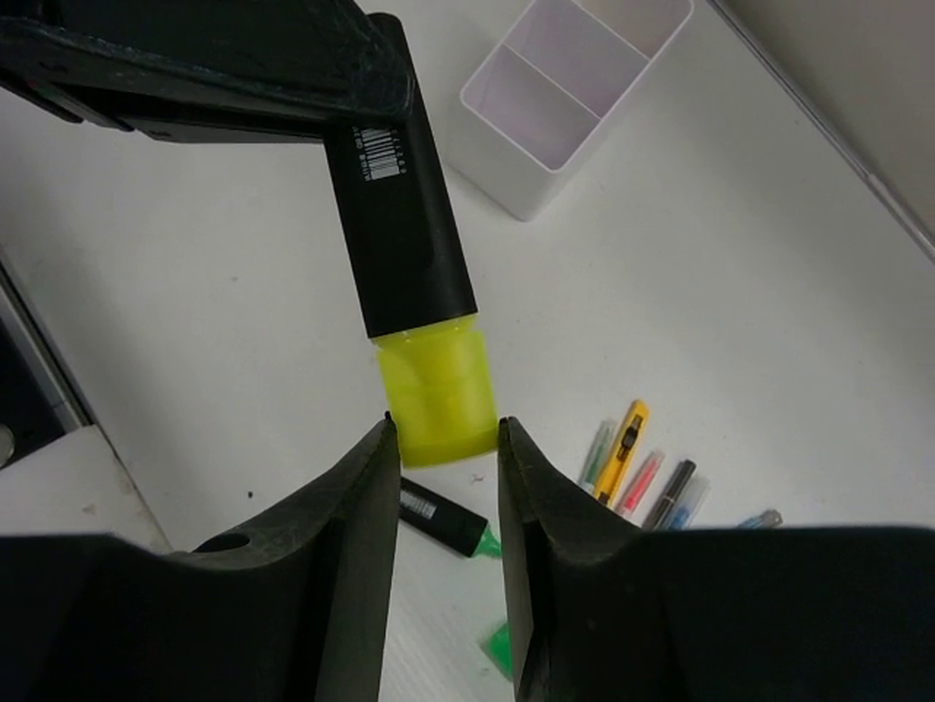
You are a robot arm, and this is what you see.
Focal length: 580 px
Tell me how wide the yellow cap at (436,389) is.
2.5cm
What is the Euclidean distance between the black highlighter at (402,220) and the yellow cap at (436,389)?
4.0cm
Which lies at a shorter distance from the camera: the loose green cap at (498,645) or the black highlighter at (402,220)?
The black highlighter
